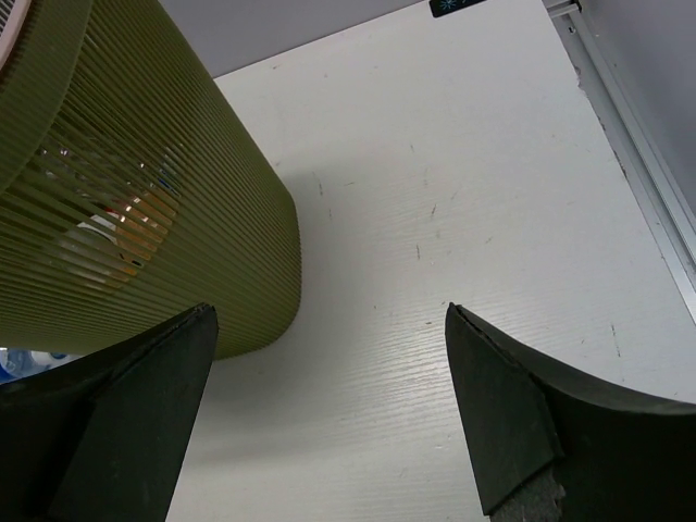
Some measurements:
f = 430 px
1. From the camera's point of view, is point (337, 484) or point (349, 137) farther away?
point (349, 137)
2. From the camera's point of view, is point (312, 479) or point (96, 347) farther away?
point (312, 479)
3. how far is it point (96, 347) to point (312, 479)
19.9 centimeters
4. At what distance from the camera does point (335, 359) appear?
38.6 centimeters
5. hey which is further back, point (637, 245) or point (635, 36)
point (635, 36)
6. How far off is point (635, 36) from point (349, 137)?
29.3 centimeters
